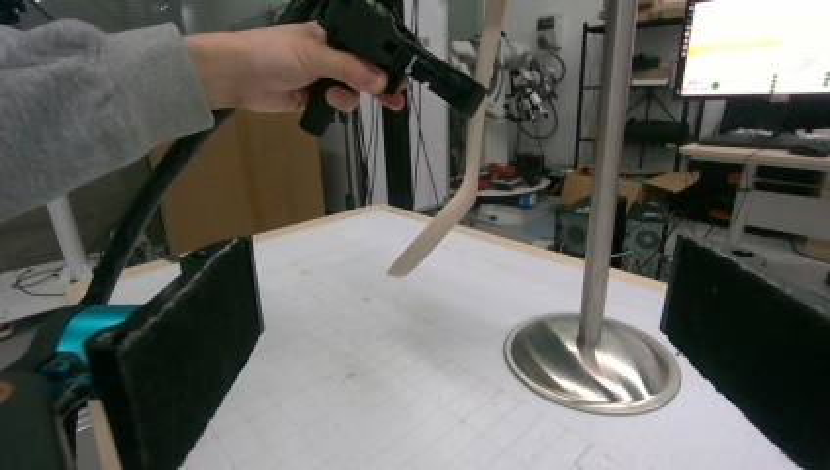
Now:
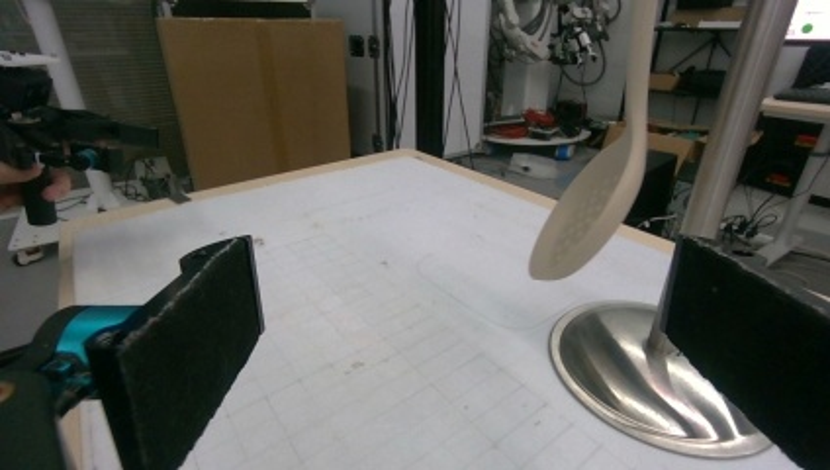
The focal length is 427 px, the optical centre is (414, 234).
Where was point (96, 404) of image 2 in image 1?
hidden
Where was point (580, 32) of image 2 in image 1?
[531, 92]
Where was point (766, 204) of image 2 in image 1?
[707, 235]
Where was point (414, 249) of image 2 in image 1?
[391, 286]
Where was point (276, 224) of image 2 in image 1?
[269, 273]
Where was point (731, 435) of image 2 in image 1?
[641, 397]
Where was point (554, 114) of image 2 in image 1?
[515, 166]
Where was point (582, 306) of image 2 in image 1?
[531, 319]
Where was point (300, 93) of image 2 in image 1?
[275, 158]
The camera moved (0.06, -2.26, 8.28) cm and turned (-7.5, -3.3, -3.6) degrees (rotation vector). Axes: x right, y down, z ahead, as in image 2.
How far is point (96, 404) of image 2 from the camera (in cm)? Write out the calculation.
Match in image 1: hidden, so can't triangulate
Depth: about 27.4 cm
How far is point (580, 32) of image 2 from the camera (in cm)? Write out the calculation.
Match in image 1: (531, 92)
Lens distortion: small
Without the rotation = (531, 92) rotated by (7.5, 3.3, 3.6) degrees = (576, 33)
Disparity in x = 576 - 580 = -4 px, too small to triangulate
Depth: about 304.0 cm
